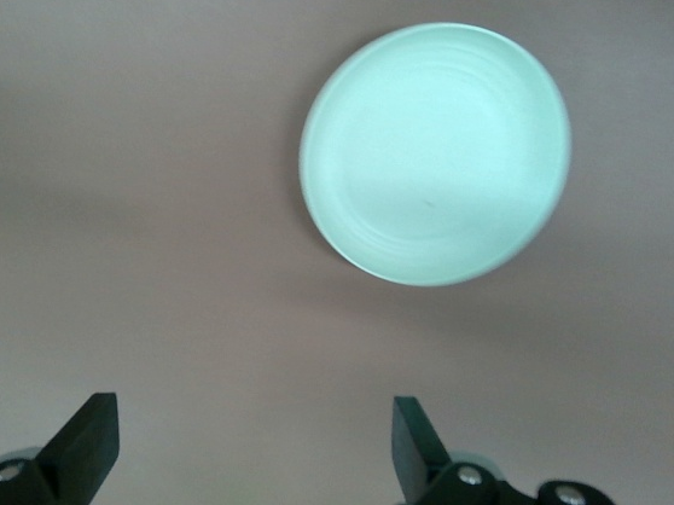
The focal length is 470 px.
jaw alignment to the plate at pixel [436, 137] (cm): right by 14 / up by 12
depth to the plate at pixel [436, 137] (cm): 41
